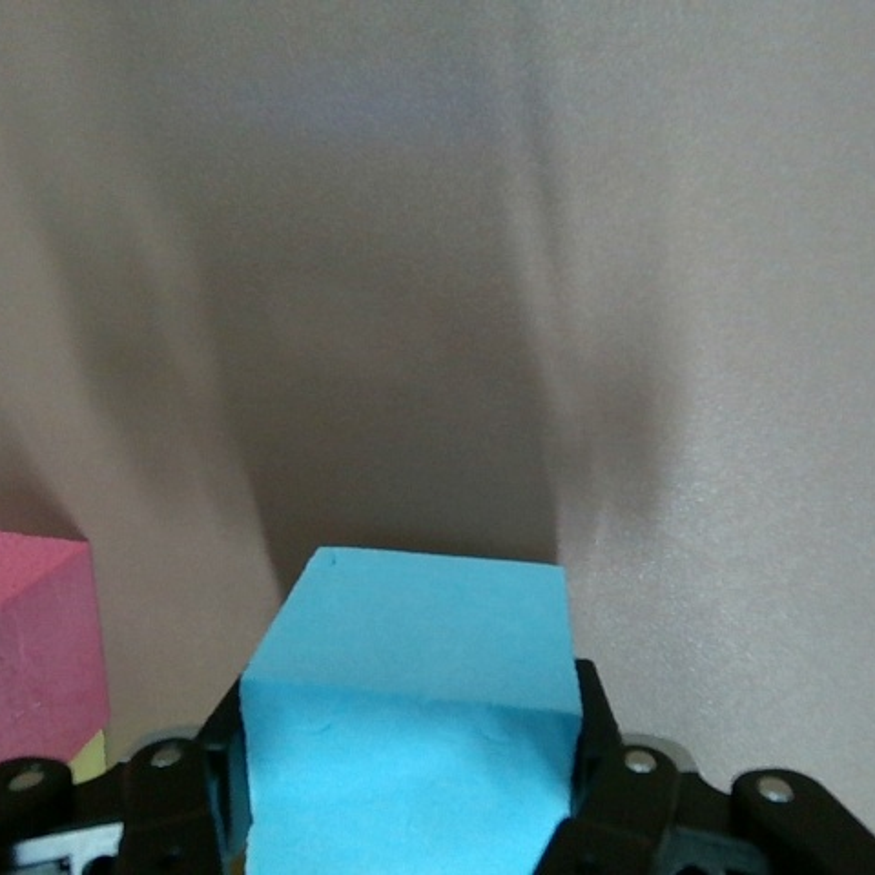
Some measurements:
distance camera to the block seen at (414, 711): 12 cm
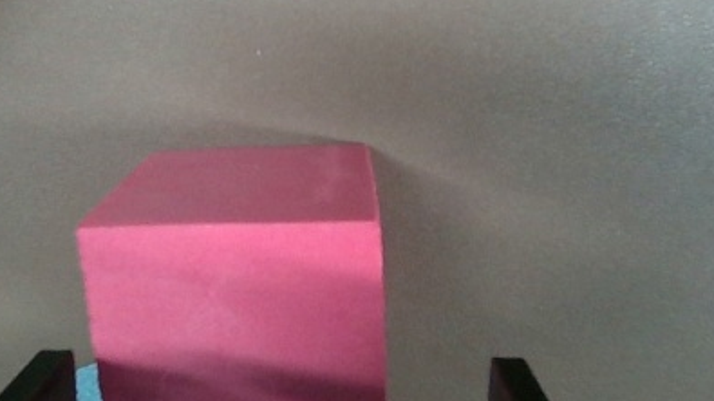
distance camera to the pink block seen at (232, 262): 14 cm
